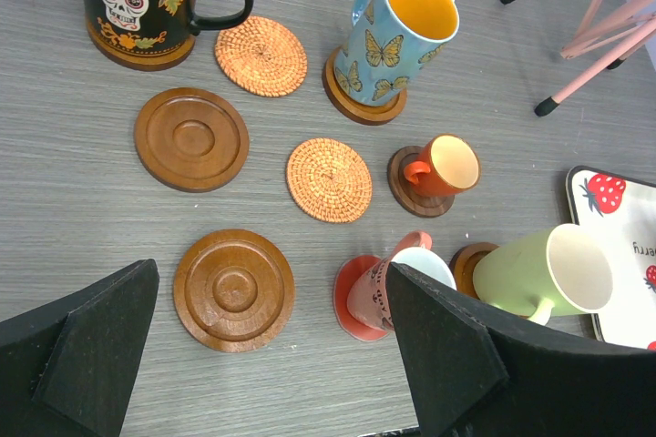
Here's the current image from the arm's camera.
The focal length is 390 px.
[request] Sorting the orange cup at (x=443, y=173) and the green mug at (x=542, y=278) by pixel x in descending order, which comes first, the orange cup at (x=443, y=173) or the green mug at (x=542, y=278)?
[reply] the green mug
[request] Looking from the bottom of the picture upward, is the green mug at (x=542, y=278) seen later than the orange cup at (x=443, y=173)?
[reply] no
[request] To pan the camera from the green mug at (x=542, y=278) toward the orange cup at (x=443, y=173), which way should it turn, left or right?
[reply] left
